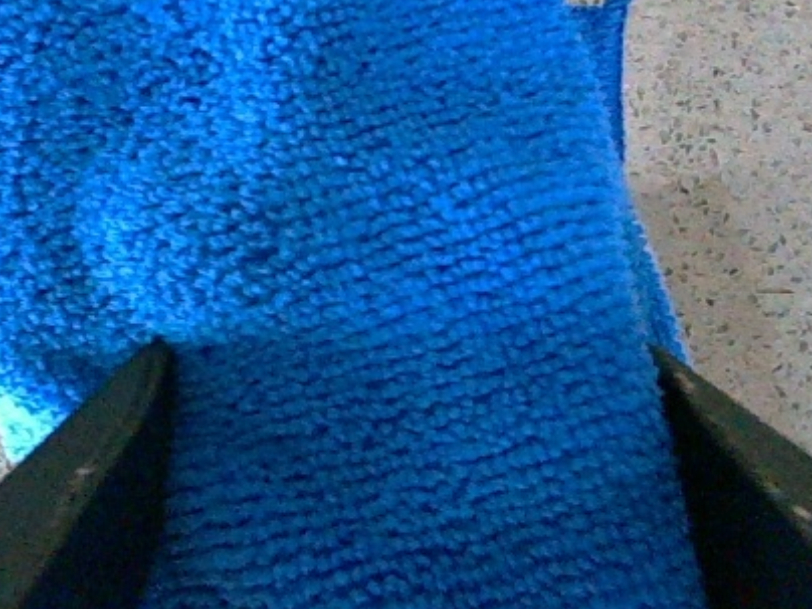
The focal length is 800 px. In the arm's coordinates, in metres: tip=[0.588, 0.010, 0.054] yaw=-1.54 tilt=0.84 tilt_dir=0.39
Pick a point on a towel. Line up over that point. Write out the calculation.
Towel: at (282, 218)
Spot straight below the gripper: (393, 377)
Offset right in the image ≈ -0.008 m
Offset up in the image ≈ 0.016 m
Image right, in the arm's axes = (cos(yaw), sin(yaw)) = (cos(-1.54), sin(-1.54)) = (0.031, -1.000)
Image up, in the arm's axes = (-sin(yaw), cos(yaw)) = (1.000, 0.031)
Move = offset right * image right + offset up * image up = -0.008 * (0.031, -1.000) + 0.016 * (1.000, 0.031) = (0.016, 0.008) m
Goal = tip + move = (0.588, 0.010) + (0.016, 0.008) = (0.604, 0.018) m
Length of the move = sqrt(0.016^2 + 0.008^2) = 0.018 m
Already lined up (within 0.02 m)? 0.018 < 0.02, so yes
